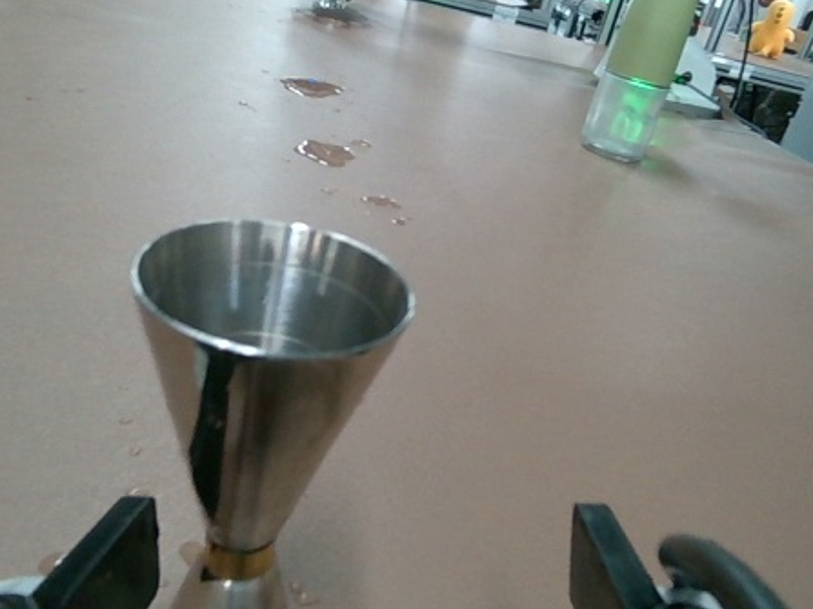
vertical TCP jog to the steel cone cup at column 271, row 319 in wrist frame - 5.6 centimeters up.
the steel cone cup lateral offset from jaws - 1.6 centimeters left.
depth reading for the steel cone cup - 13.4 centimeters.
